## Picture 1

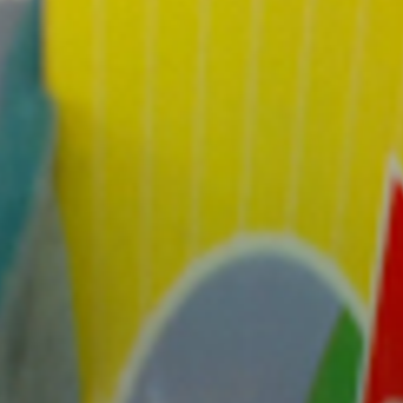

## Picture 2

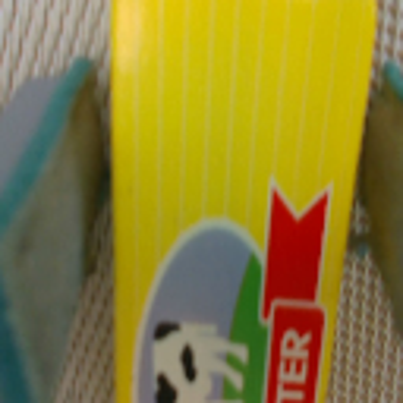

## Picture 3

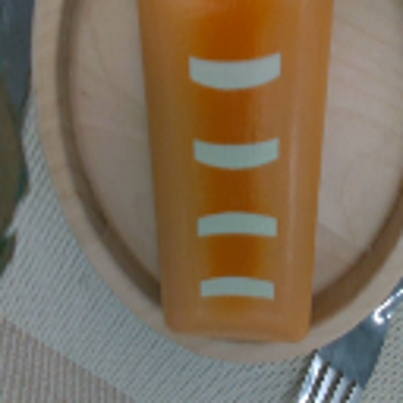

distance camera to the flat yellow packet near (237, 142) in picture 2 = 0.043 m
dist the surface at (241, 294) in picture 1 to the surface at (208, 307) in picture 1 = 0.003 m
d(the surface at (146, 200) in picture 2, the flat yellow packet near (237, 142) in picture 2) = 0.011 m
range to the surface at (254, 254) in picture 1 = 0.064 m
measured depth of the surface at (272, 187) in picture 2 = 0.044 m
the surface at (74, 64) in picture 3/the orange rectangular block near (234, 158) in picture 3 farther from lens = the surface at (74, 64) in picture 3
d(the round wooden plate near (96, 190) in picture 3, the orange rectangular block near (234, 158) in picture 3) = 0.060 m
